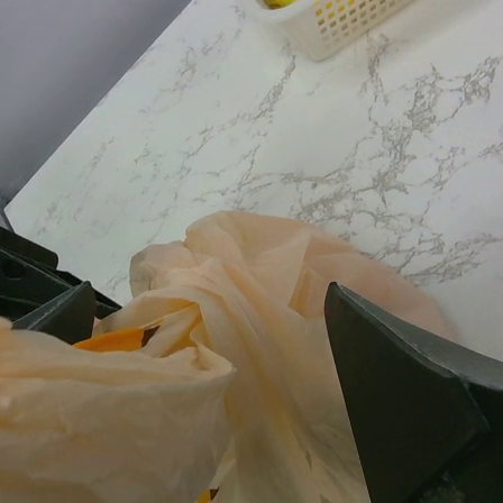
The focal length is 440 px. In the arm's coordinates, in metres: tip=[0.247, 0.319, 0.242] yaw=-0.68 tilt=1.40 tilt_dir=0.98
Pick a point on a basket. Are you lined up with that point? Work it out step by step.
Basket: pixel (348, 3)
Spot straight below the gripper: (353, 395)
Error right in the image ~ 0.066 m
Error up in the image ~ 0.333 m
Image right, in the arm's axes = (cos(yaw), sin(yaw)) = (cos(-0.68), sin(-0.68)) = (0.778, -0.629)
Image up, in the arm's axes = (-sin(yaw), cos(yaw)) = (0.629, 0.778)
Move = error right * image right + error up * image up = 0.066 * (0.778, -0.629) + 0.333 * (0.629, 0.778) = (0.261, 0.218) m
Goal = tip + move = (0.247, 0.319) + (0.261, 0.218) = (0.508, 0.537) m
Distance to move = sqrt(0.261**2 + 0.218**2) = 0.340 m
Lined up (within 0.02 m)? 0.340 >= 0.02, so no
